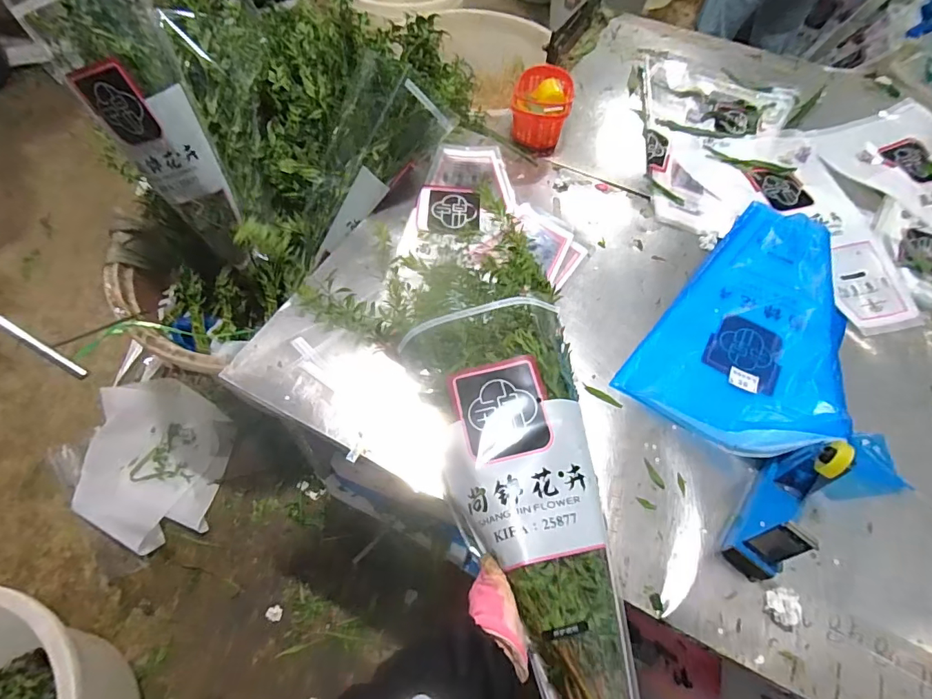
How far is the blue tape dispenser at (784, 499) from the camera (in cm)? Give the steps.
Edges: (827, 443), (751, 581)
True span ≈ 21.2 cm
Span in the image = √((827 - 751)² + (581 - 443)²) = 158 px
Focal length ≈ 470 px
Depth = focal length · true span / span in the image = 470 · 21.2 / 158 = 63.1 cm
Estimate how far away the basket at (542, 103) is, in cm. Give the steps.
Edges: (542, 64), (542, 154)
True span ≈ 21.5 cm
Span in the image = 154 - 64 = 90 px
Depth = focal length · true span / span in the image = 470 · 21.5 / 90 = 112.3 cm
